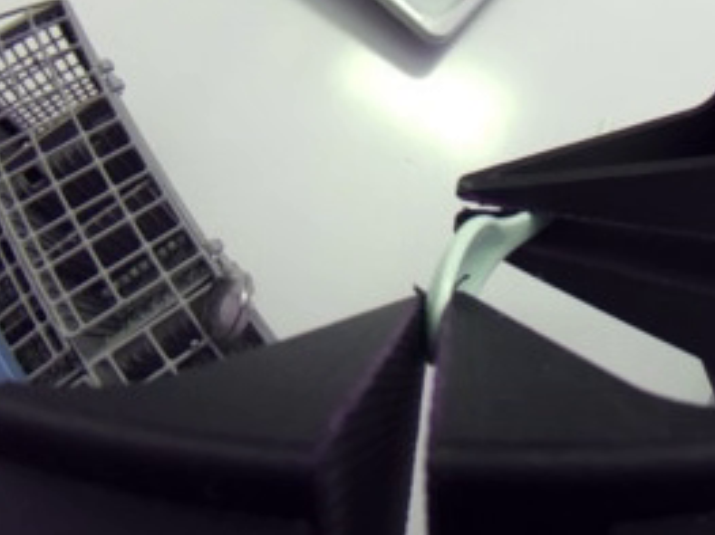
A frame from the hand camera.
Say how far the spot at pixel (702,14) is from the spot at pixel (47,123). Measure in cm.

about 50.1 centimetres

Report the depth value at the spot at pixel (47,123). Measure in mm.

about 254 millimetres

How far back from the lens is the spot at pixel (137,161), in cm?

about 25.7 centimetres

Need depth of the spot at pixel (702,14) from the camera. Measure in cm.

about 43.6 centimetres

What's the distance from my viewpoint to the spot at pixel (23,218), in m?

about 0.244 metres

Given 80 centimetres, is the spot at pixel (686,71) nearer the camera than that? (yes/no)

yes

